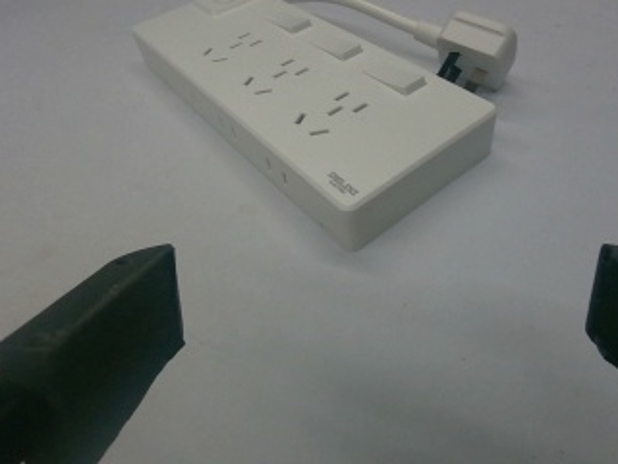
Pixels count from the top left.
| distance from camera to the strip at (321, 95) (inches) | 7.6 |
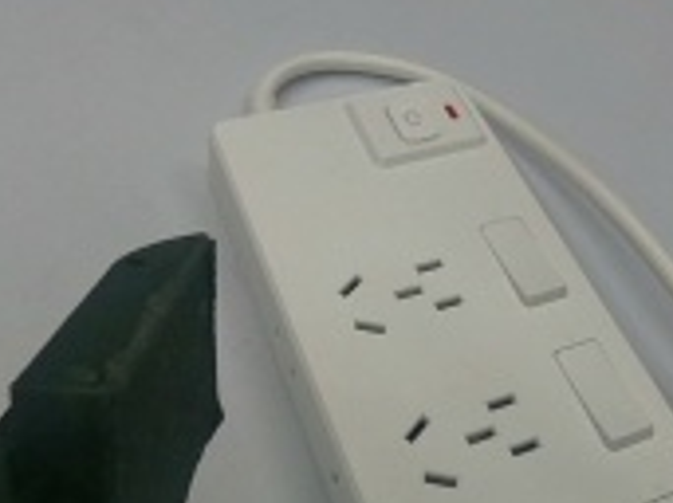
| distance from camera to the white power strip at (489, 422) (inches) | 8.2 |
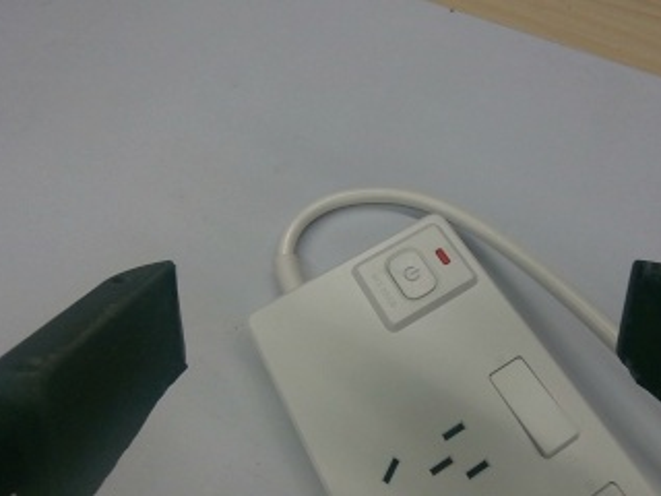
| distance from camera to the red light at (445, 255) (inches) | 6.4 |
